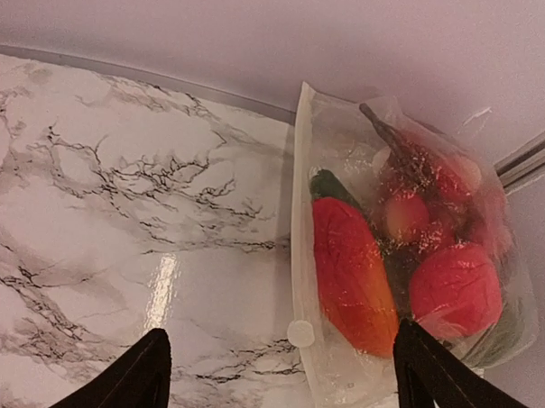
The correct sideways move for the gripper to avoid the bag located at [403, 236] is to the left.
Shifting the orange-red fruit located at [355, 294] onto where the bag located at [403, 236] is means going, along the camera's axes, 4 cm to the right, 3 cm up and 3 cm forward.
